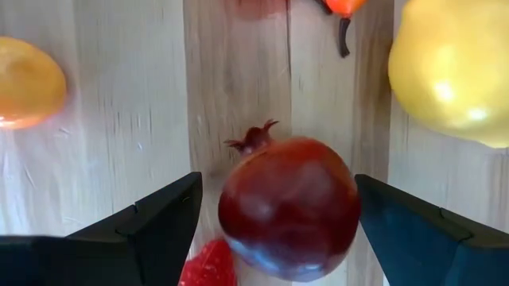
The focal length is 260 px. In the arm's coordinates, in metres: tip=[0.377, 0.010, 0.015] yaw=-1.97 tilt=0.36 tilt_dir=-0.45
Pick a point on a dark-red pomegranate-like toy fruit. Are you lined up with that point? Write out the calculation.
Dark-red pomegranate-like toy fruit: at (288, 208)
Spot straight below the gripper: (279, 189)
Error right in the picture ~ -0.001 m
Error up in the picture ~ 0.001 m
Picture right, in the arm's axes = (cos(yaw), sin(yaw)) = (cos(-1.97), sin(-1.97)) = (-0.389, -0.921)
Picture up, in the arm's axes = (-sin(yaw), cos(yaw)) = (0.921, -0.389)
Move = error right * picture right + error up * picture up = -0.001 * (-0.389, -0.921) + 0.001 * (0.921, -0.389) = (0.001, 0.001) m
Goal = tip + move = (0.377, 0.010) + (0.001, 0.001) = (0.378, 0.011) m
Length of the move = sqrt(0.001**2 + 0.001**2) = 0.001 m
Lined up (within 0.02 m)? 0.001 < 0.02, so yes
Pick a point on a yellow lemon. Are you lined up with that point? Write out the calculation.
Yellow lemon: at (453, 67)
Spot straight below the gripper: (279, 189)
Error right in the picture ~ 0.049 m
Error up in the picture ~ 0.043 m
Picture right, in the arm's axes = (cos(yaw), sin(yaw)) = (cos(-1.97), sin(-1.97)) = (-0.389, -0.921)
Picture up, in the arm's axes = (-sin(yaw), cos(yaw)) = (0.921, -0.389)
Move = error right * picture right + error up * picture up = 0.049 * (-0.389, -0.921) + 0.043 * (0.921, -0.389) = (0.021, -0.062) m
Goal = tip + move = (0.377, 0.010) + (0.021, -0.062) = (0.398, -0.052) m
Length of the move = sqrt(0.021**2 + (-0.062)**2) = 0.065 m
Lined up (within 0.02 m)? 0.065 >= 0.02, so no
